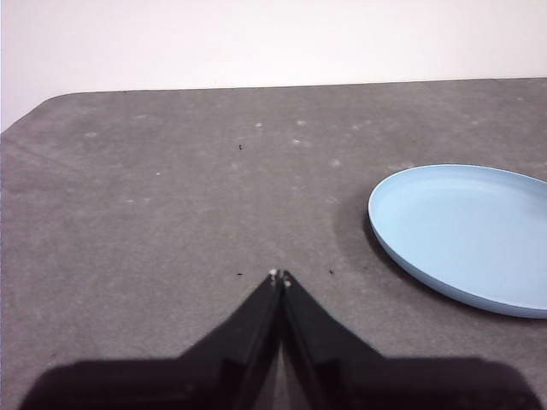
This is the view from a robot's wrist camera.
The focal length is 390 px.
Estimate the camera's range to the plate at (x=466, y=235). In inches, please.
Maybe 13.4 inches.
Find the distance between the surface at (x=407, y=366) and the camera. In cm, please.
Roughly 5.6 centimetres from the viewpoint.
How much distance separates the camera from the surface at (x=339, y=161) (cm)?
Looks like 47.6 centimetres.
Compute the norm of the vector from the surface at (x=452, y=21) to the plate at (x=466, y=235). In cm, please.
About 54.7 centimetres, straight-line.
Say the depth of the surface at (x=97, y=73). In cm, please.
71.6 centimetres.
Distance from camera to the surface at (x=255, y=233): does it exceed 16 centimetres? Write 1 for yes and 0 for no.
1
